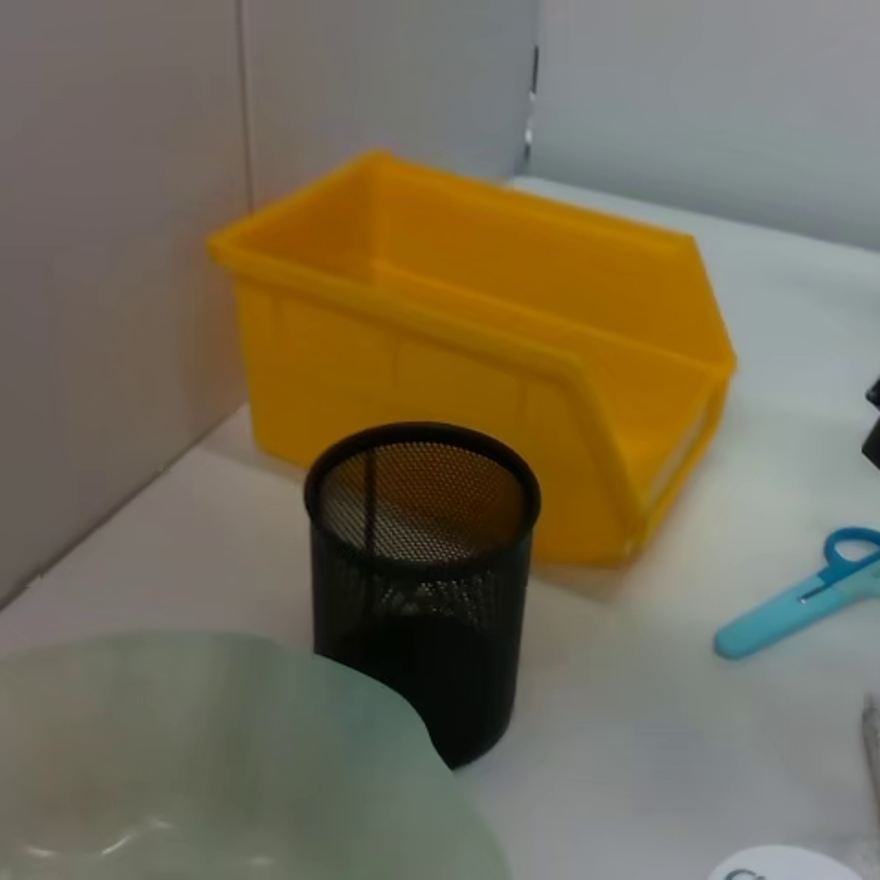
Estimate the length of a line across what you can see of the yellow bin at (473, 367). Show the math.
Actual size: about 24.3 cm
Edges: (234, 298), (718, 427)
Size in the image = sqrt((718 - 234)^2 + (427 - 298)^2) = 501 px
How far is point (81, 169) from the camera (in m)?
0.442
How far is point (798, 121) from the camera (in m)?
0.833
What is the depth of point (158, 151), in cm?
48.3
